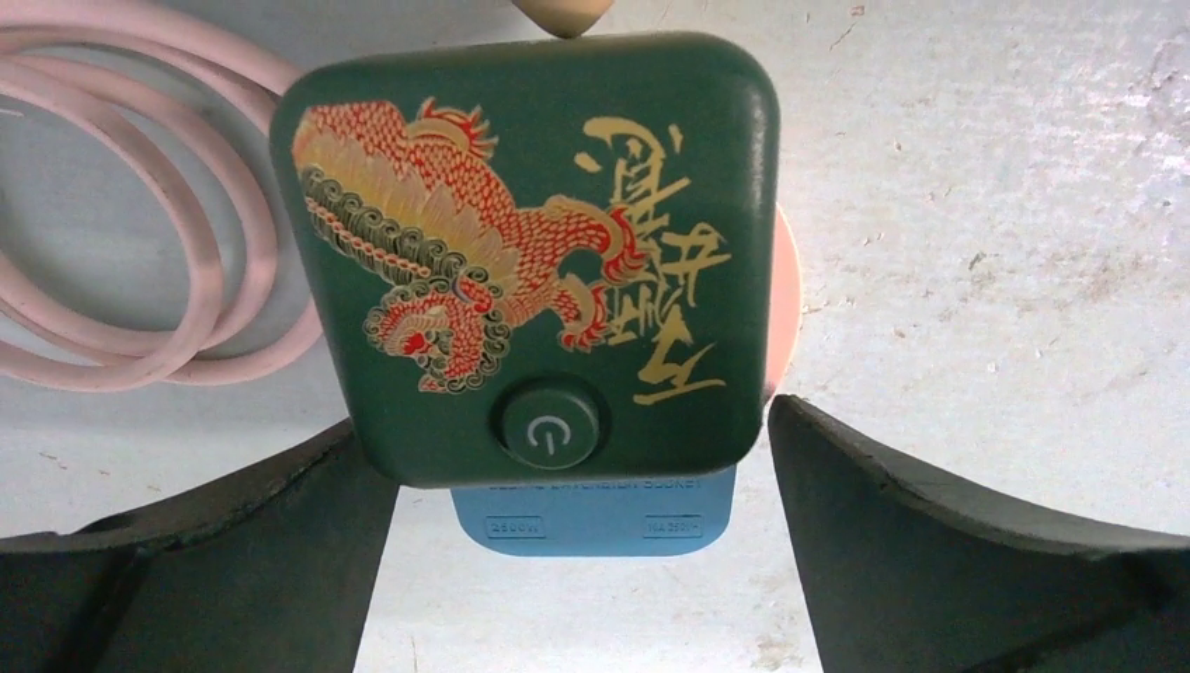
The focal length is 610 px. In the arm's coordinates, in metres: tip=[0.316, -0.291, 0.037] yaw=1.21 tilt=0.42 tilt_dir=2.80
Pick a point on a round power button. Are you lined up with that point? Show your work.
Round power button: pixel (550, 432)
Where the gripper would land: (589, 409)
Error right in the image ≈ -0.003 m
Error up in the image ≈ 0.037 m (measured in the arm's xy plane; from this camera angle, the point appears below the landing spot)
Image right, in the arm's axes = (cos(yaw), sin(yaw)) = (cos(1.21), sin(1.21)) = (0.353, 0.936)
Image up, in the arm's axes = (-sin(yaw), cos(yaw)) = (-0.936, 0.353)
Move = error right · image right + error up · image up = -0.003 · (0.353, 0.936) + 0.037 · (-0.936, 0.353) = (-0.036, 0.010) m
Target = tip + move = (0.316, -0.291) + (-0.036, 0.010) = (0.280, -0.281) m
Distance to move = √((-0.036)² + 0.010²) = 0.037 m
Lined up (within 0.02 m)? 0.037 ≥ 0.02, so no
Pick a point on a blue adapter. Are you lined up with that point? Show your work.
Blue adapter: pixel (597, 512)
Where the gripper would land: (589, 409)
Error right in the image ≈ 0.003 m
Error up in the image ≈ -0.010 m
Image right, in the arm's axes = (cos(yaw), sin(yaw)) = (cos(1.21), sin(1.21)) = (0.353, 0.936)
Image up, in the arm's axes = (-sin(yaw), cos(yaw)) = (-0.936, 0.353)
Move = error right · image right + error up · image up = 0.003 · (0.353, 0.936) + (-0.010) · (-0.936, 0.353) = (0.010, -0.001) m
Target = tip + move = (0.316, -0.291) + (0.010, -0.001) = (0.326, -0.292) m
Distance to move = √(0.010² + (-0.001)²) = 0.010 m
Lined up (within 0.02 m)? 0.010 < 0.02, so yes
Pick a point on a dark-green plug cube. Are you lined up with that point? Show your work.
Dark-green plug cube: pixel (533, 239)
Where the gripper would land: (589, 409)
Error right in the image ≈ -0.004 m
Error up in the image ≈ 0.062 m
Image right, in the arm's axes = (cos(yaw), sin(yaw)) = (cos(1.21), sin(1.21)) = (0.353, 0.936)
Image up, in the arm's axes = (-sin(yaw), cos(yaw)) = (-0.936, 0.353)
Move = error right · image right + error up · image up = -0.004 · (0.353, 0.936) + 0.062 · (-0.936, 0.353) = (-0.059, 0.018) m
Target = tip + move = (0.316, -0.291) + (-0.059, 0.018) = (0.257, -0.273) m
Distance to move = √((-0.059)² + 0.018²) = 0.062 m
Lined up (within 0.02 m)? 0.062 ≥ 0.02, so no
